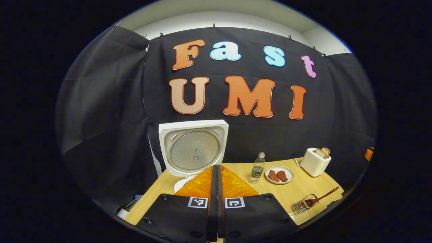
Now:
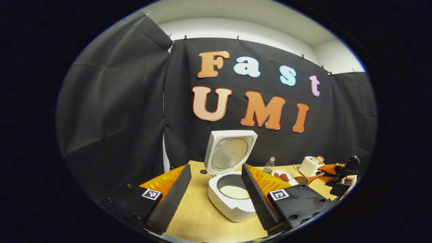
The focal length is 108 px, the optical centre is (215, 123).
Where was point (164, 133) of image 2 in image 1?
[148, 132]
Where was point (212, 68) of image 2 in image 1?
[187, 58]
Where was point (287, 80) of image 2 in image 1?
[274, 60]
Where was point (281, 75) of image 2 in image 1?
[266, 55]
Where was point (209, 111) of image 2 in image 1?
[188, 103]
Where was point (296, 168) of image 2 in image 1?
[298, 163]
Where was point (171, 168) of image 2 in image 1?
[163, 168]
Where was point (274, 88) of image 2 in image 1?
[259, 70]
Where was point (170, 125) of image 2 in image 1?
[153, 123]
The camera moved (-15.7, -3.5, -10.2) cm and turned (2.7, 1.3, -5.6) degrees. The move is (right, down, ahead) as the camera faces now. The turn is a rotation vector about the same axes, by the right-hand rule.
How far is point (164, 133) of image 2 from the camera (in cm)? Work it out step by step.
Match in image 1: (148, 132)
Lens distortion: too large to triangulate
Depth ≈ 94.2 cm
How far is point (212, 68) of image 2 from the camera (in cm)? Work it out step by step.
Match in image 1: (187, 58)
Lens distortion: too large to triangulate
Depth ≈ 81.1 cm
